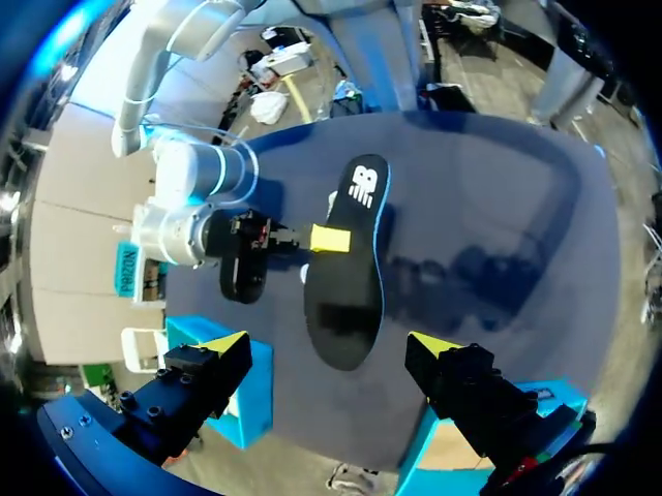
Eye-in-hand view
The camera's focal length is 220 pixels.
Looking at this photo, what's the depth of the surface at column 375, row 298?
0.212 meters.

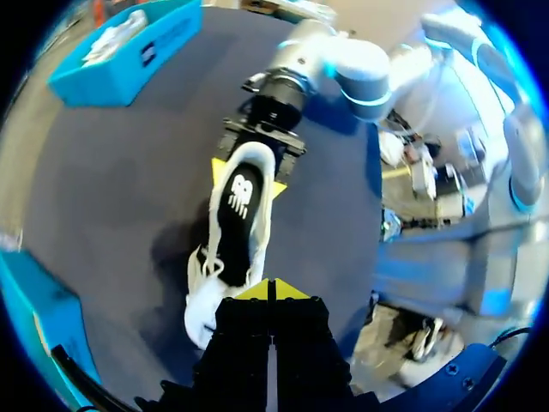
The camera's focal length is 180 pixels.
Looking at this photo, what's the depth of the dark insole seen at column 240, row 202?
0.257 meters.

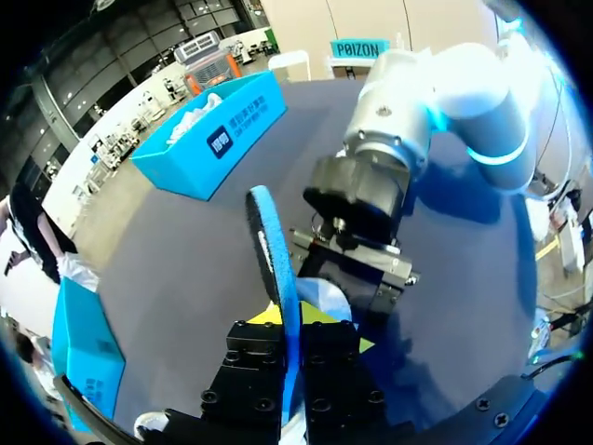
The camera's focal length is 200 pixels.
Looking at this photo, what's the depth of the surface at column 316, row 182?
0.118 meters.

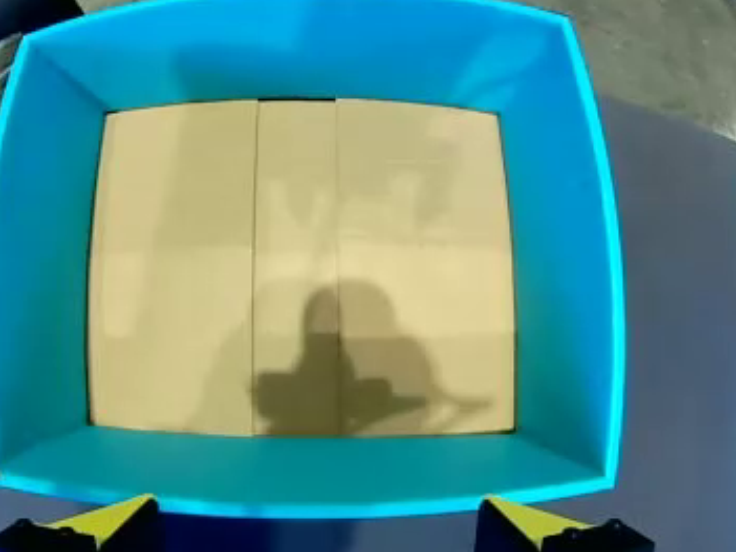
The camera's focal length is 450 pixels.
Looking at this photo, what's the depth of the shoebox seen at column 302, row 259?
0.341 meters.

